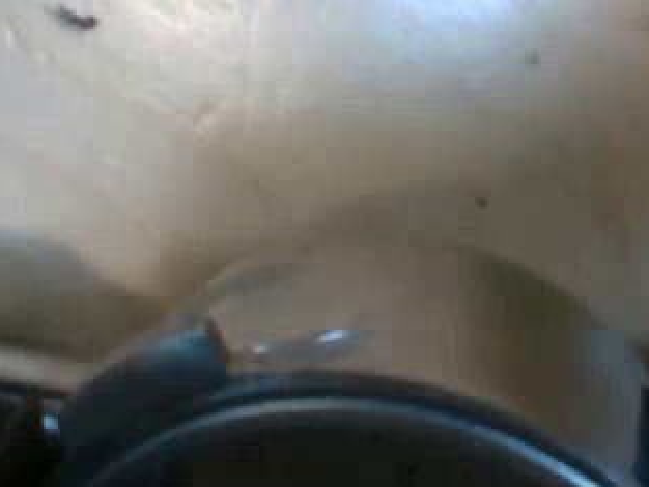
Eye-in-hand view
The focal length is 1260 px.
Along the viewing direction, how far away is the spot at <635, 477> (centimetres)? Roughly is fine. 10 cm.
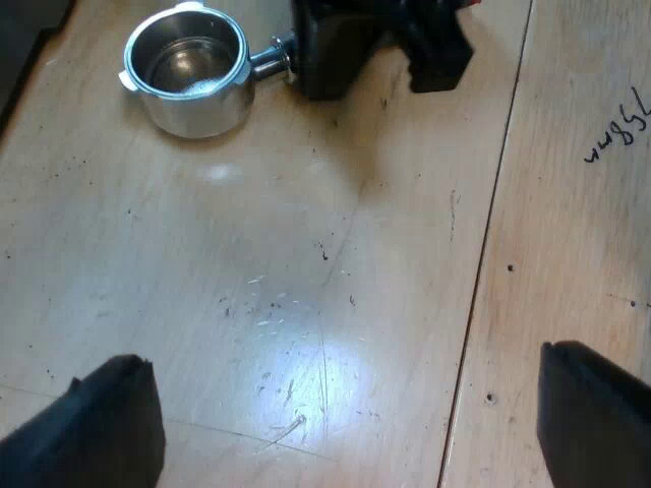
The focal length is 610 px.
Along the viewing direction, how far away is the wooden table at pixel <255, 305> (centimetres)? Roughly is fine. 30 cm.
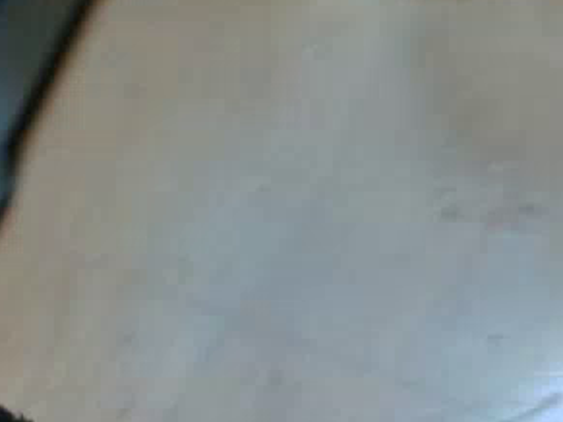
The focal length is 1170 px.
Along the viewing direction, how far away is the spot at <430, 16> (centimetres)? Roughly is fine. 37 cm.
